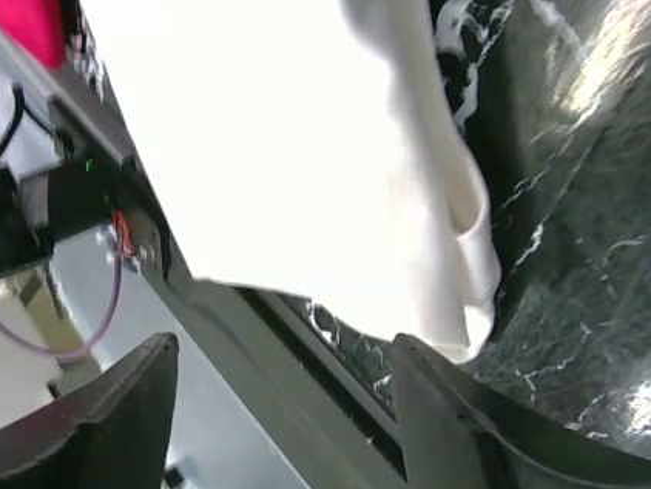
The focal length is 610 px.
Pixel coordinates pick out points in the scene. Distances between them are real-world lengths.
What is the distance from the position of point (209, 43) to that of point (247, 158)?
4.9 centimetres

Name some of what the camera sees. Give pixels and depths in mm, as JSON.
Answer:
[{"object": "white t-shirt", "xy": [253, 88], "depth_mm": 230}]

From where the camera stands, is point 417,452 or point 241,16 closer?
point 417,452

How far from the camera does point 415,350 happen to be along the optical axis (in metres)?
0.126

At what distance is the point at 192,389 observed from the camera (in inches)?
23.16

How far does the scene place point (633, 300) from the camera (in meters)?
0.184

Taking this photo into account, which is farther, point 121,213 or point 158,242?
point 121,213

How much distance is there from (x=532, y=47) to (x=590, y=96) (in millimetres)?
22

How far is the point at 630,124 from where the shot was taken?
16.4 centimetres

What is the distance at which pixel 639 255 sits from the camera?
0.581 ft

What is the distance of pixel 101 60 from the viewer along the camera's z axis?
424 millimetres

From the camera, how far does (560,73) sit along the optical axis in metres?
0.173

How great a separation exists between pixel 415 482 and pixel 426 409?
0.020m

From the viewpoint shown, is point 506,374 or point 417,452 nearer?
point 417,452

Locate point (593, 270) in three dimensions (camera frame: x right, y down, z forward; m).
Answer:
(0.082, 0.008, 0.191)

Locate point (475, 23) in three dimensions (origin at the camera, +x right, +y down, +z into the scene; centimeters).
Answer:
(4.5, -6.7, 18.7)

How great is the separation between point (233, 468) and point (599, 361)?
1.537ft

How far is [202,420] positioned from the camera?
0.605 m
